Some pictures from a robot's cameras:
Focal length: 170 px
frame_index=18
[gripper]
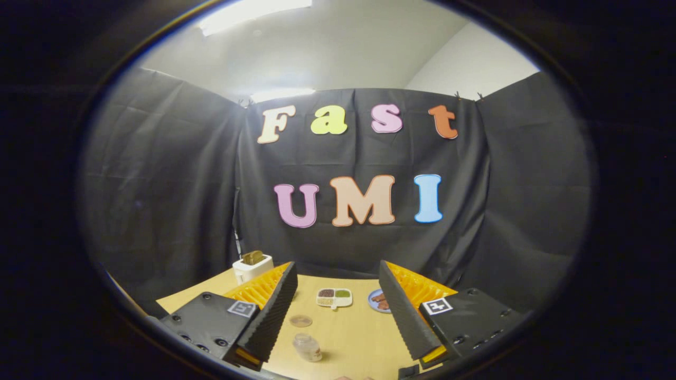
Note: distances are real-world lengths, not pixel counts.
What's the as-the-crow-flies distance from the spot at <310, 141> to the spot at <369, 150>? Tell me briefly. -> Around 0.374 metres, point to point.
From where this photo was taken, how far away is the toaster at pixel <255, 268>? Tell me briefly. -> Around 0.659 metres.
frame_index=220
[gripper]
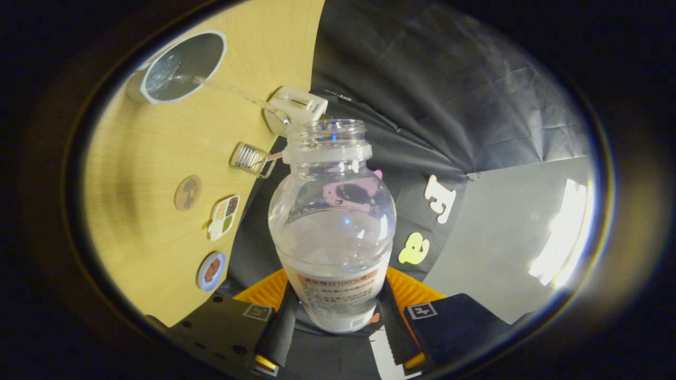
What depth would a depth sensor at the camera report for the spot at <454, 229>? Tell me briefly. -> Approximately 1.094 metres.
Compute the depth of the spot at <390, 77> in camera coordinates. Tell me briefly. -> 0.599 metres.
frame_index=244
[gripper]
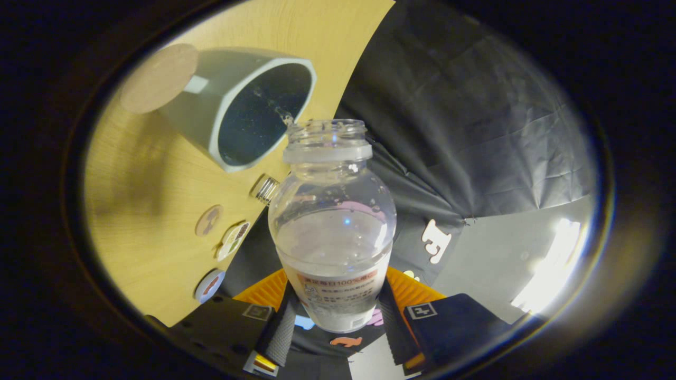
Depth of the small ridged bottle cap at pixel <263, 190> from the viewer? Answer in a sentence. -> It's 0.430 metres away.
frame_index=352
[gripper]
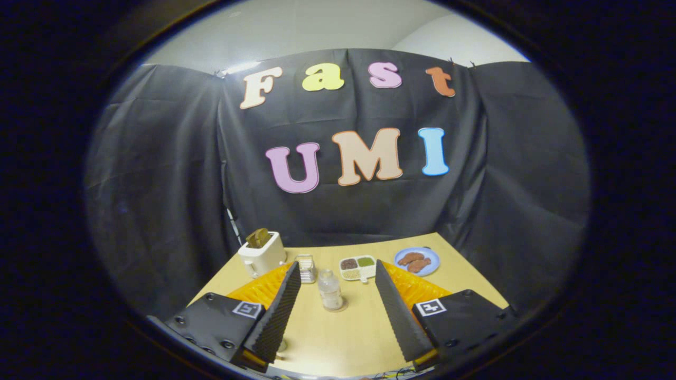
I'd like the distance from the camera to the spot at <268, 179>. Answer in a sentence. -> That's 0.935 metres.
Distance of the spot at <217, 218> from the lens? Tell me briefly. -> About 0.860 metres.
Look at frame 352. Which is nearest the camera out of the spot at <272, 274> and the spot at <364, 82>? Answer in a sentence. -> The spot at <272, 274> is closest.
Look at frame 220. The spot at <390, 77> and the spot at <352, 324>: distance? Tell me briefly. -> approx 0.933 metres
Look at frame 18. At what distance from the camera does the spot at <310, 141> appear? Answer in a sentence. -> Its depth is about 1.014 metres.
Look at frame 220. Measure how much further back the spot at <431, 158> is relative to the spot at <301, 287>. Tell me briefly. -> Around 0.940 metres, I think.
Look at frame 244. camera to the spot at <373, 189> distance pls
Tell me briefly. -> 0.081 metres or so.
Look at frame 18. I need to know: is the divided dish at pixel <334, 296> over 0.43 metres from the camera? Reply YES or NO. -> YES
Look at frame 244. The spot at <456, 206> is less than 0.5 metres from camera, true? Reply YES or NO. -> NO
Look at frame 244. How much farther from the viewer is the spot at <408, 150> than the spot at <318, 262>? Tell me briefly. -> Close to 0.836 metres.
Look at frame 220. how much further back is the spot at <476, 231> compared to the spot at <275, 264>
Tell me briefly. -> 0.357 metres.
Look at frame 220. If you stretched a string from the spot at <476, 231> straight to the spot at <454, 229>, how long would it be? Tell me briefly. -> Approximately 0.333 metres.
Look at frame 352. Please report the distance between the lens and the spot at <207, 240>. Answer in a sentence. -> The depth is 0.771 metres.
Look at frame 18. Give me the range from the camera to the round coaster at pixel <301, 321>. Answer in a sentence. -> The depth is 0.480 metres.
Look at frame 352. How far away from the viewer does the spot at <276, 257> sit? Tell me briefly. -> About 0.666 metres from the camera.
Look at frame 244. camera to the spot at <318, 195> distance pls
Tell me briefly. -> Depth: 0.075 metres.
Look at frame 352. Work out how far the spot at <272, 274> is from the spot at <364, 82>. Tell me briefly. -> Roughly 1.014 metres.
